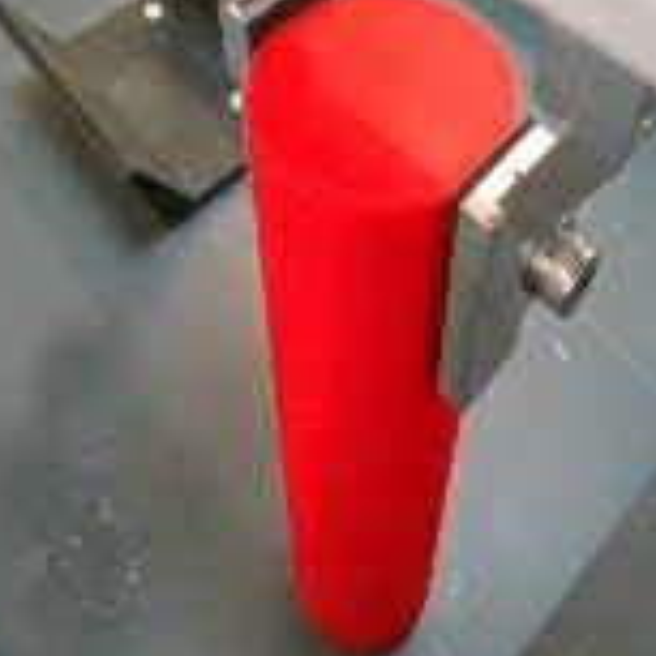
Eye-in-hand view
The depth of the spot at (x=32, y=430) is 26.4 cm.
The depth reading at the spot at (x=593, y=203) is 32.8 cm.
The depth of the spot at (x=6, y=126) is 34.7 cm.
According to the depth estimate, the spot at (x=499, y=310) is 11.9 cm from the camera.
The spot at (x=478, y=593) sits 23.4 cm from the camera.
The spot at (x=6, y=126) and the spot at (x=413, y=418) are 28.5 cm apart.
